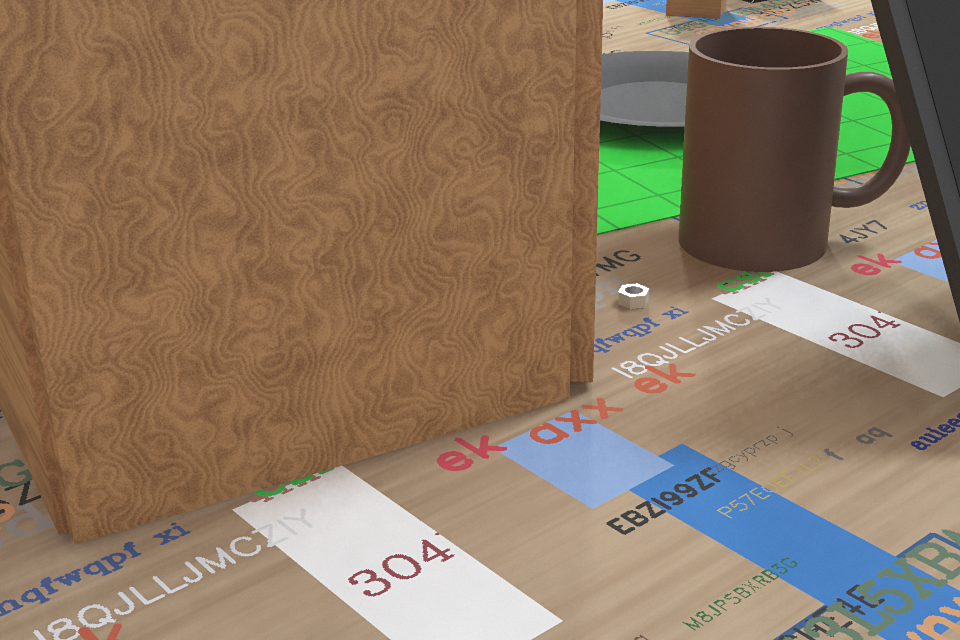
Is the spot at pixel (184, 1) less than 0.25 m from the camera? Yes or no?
No
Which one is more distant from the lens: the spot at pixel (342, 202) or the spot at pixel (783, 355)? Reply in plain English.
The spot at pixel (783, 355) is the farther one.
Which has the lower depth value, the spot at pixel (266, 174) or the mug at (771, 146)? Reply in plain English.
the spot at pixel (266, 174)
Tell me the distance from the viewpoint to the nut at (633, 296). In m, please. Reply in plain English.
Approximately 0.634 m.
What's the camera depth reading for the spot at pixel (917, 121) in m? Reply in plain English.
Roughly 0.515 m from the viewpoint.
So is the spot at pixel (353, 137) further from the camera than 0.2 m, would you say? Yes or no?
Yes
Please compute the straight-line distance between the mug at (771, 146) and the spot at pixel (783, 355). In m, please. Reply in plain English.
Close to 0.108 m.
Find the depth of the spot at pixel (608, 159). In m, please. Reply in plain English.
Close to 0.813 m.
